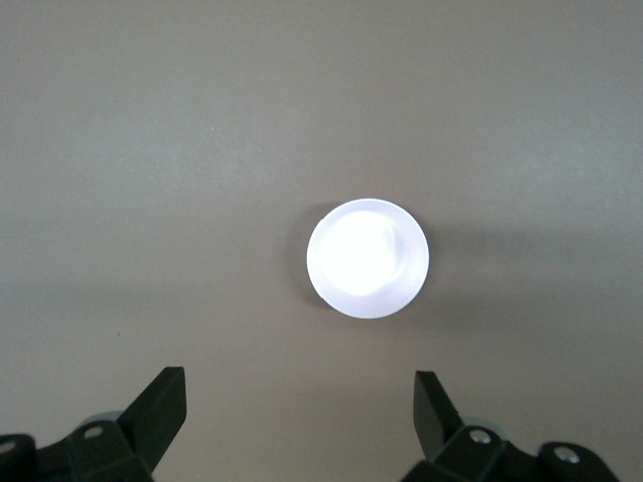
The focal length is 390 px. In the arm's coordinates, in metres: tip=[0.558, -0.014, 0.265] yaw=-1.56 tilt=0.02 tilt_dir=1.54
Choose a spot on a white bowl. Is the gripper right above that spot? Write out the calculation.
White bowl: at (367, 248)
Where the gripper would land: (319, 285)
Offset right in the picture: about 0.051 m
Offset up in the picture: about 0.036 m
Picture right, in the arm's axes = (cos(yaw), sin(yaw)) = (cos(-1.56), sin(-1.56)) = (0.011, -1.000)
Picture up, in the arm's axes = (-sin(yaw), cos(yaw)) = (1.000, 0.011)
Move = offset right * picture right + offset up * picture up = 0.051 * (0.011, -1.000) + 0.036 * (1.000, 0.011) = (0.037, -0.051) m
Goal = tip + move = (0.558, -0.014) + (0.037, -0.051) = (0.595, -0.065) m
Length of the move = sqrt(0.037^2 + (-0.051)^2) = 0.063 m
Lined up (within 0.02 m)? 0.063 >= 0.02, so no
